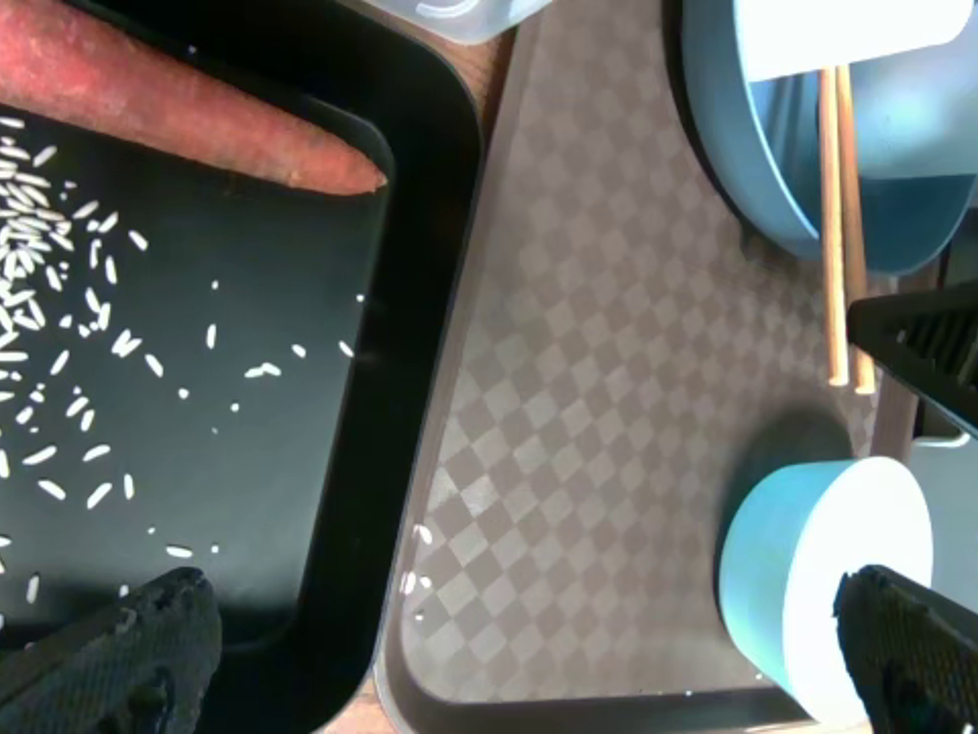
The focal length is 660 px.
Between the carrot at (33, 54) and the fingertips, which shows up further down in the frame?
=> The fingertips.
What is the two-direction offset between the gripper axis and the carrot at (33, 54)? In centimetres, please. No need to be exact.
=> Left: 11 centimetres and up: 7 centimetres.
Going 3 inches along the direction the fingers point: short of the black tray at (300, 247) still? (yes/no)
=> Yes.
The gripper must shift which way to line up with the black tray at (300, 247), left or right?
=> Left.
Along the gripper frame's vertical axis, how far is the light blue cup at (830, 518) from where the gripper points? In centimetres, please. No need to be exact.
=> Down: 10 centimetres.
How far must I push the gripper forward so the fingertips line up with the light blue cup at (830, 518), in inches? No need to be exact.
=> About 6 inches.
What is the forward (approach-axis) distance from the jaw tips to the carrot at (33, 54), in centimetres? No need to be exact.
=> About 9 centimetres.
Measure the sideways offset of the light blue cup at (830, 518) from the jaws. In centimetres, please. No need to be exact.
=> Right: 13 centimetres.
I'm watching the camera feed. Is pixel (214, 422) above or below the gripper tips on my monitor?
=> Above.
